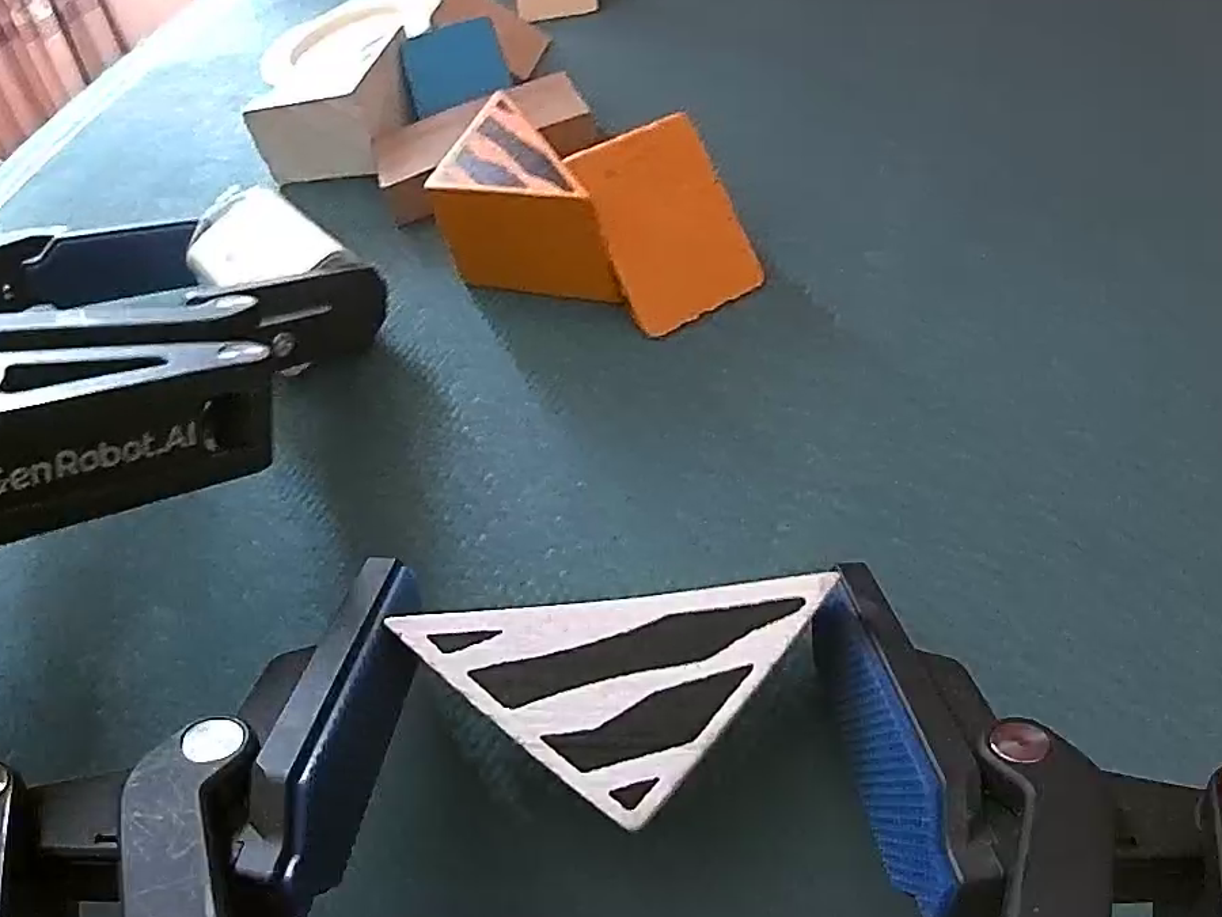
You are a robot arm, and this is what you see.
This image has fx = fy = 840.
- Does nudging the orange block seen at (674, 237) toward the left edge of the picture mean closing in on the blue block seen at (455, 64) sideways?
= yes
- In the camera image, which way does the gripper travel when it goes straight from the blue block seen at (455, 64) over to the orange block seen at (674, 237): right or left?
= right
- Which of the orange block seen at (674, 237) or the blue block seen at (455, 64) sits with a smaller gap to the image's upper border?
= the blue block
